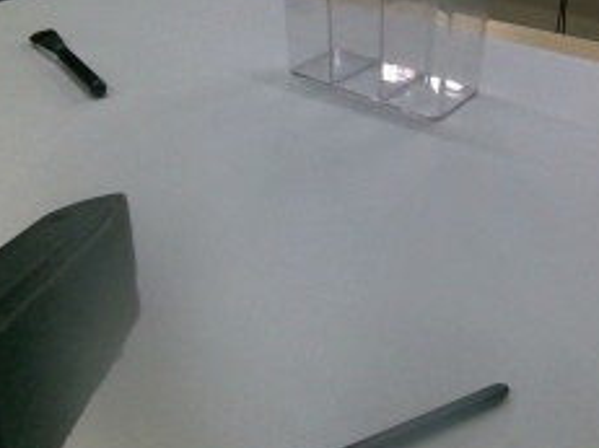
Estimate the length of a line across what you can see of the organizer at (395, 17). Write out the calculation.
Physical span ≈ 13.1 cm
Endpoints: (287, 3), (485, 29)
Span in the image = √((485 − 287)² + (29 − 3)²) = 200 px
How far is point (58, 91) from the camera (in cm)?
38.8
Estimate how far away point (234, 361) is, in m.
0.20
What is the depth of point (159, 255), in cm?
24.9
